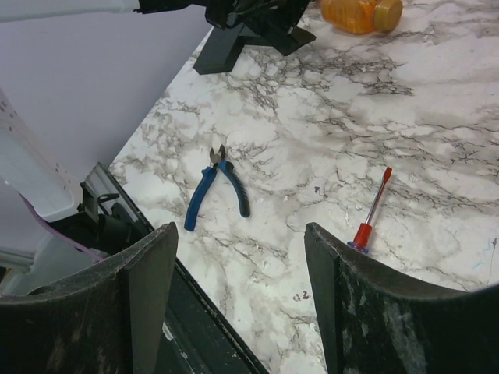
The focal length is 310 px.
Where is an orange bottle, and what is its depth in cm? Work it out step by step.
Position in the image: (359, 17)
Opposite edges: (323, 17), (400, 17)
Apparent size = 400 − 323 = 77 px
True size ≈ 11.7 cm
Distance from the camera = focal length × true size / apparent size = 310 × 11.7 / 77 = 47.1 cm
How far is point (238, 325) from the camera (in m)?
0.386
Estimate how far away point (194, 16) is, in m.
0.764
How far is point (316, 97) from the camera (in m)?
0.475
